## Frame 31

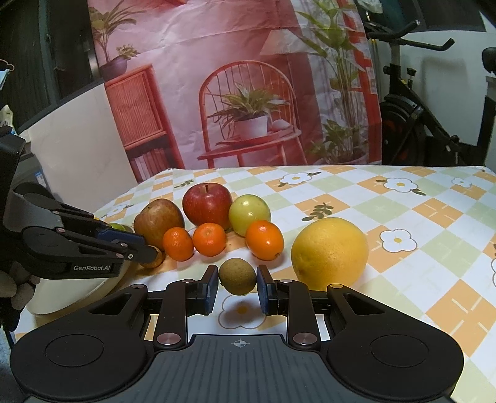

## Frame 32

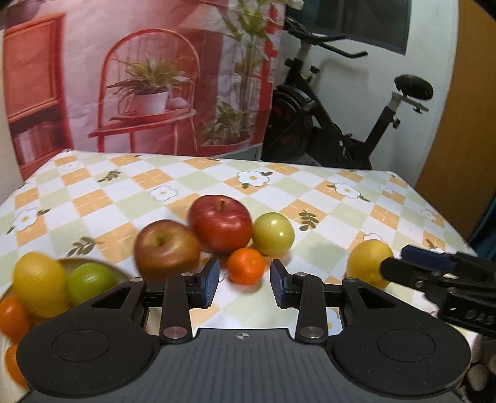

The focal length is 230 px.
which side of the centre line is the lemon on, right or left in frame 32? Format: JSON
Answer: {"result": "right"}
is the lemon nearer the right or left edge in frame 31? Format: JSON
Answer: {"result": "right"}
